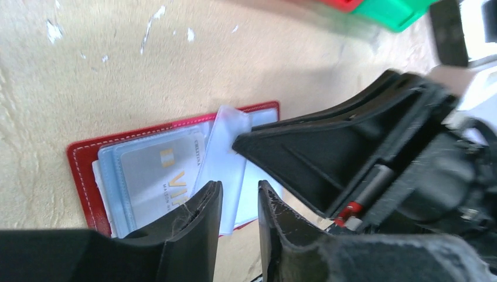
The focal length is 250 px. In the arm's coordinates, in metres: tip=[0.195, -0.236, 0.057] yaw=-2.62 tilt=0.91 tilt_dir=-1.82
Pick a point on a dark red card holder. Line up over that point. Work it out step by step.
Dark red card holder: at (79, 170)
Spot straight below the gripper: (202, 169)
Error right in the picture ≈ -0.071 m
Error up in the picture ≈ 0.013 m
Picture right, in the arm's axes = (cos(yaw), sin(yaw)) = (cos(-2.62), sin(-2.62)) = (-0.867, -0.498)
Picture up, in the arm's axes = (-sin(yaw), cos(yaw)) = (0.498, -0.867)
Move = error right × picture right + error up × picture up = -0.071 × (-0.867, -0.498) + 0.013 × (0.498, -0.867) = (0.068, 0.024) m
Goal = tip + move = (0.195, -0.236) + (0.068, 0.024) = (0.263, -0.212) m
Length of the move = √(0.068² + 0.024²) = 0.072 m
Lined up before the move (within 0.02 m)? 0.072 ≥ 0.02, so no
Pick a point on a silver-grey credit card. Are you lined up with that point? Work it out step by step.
Silver-grey credit card: at (155, 176)
Spot straight below the gripper: (202, 169)
Error right in the picture ≈ -0.033 m
Error up in the picture ≈ 0.003 m
Picture right, in the arm's axes = (cos(yaw), sin(yaw)) = (cos(-2.62), sin(-2.62)) = (-0.867, -0.498)
Picture up, in the arm's axes = (-sin(yaw), cos(yaw)) = (0.498, -0.867)
Move = error right × picture right + error up × picture up = -0.033 × (-0.867, -0.498) + 0.003 × (0.498, -0.867) = (0.030, 0.014) m
Goal = tip + move = (0.195, -0.236) + (0.030, 0.014) = (0.225, -0.222) m
Length of the move = √(0.030² + 0.014²) = 0.033 m
Lined up (within 0.02 m)? 0.033 ≥ 0.02, so no
